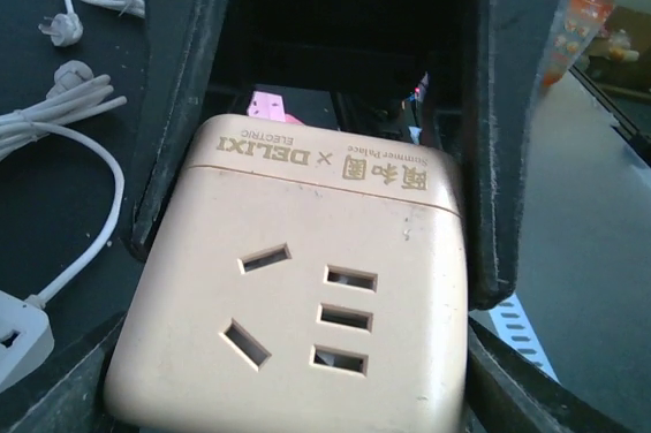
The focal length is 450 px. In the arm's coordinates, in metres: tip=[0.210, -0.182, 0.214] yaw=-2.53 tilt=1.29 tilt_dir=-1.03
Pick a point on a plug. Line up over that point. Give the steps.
Plug: pixel (297, 323)
Going straight down, the gripper lands at: (290, 338)
Error right in the picture: about -0.005 m
Error up in the picture: about -0.012 m (as if seen from straight overhead; perspective puts the point's pixel above the landing spot)
Picture right, in the arm's axes = (cos(yaw), sin(yaw)) = (cos(-2.53), sin(-2.53)) = (-0.819, -0.574)
Picture up, in the arm's axes = (-sin(yaw), cos(yaw)) = (0.574, -0.819)
Move = error right * picture right + error up * picture up = -0.005 * (-0.819, -0.574) + (-0.012) * (0.574, -0.819) = (-0.003, 0.013) m
Goal = tip + move = (0.210, -0.182) + (-0.003, 0.013) = (0.207, -0.169) m
Distance to move = sqrt((-0.003)^2 + 0.013^2) = 0.013 m
Already lined up (within 0.02 m)? 0.013 < 0.02, so yes
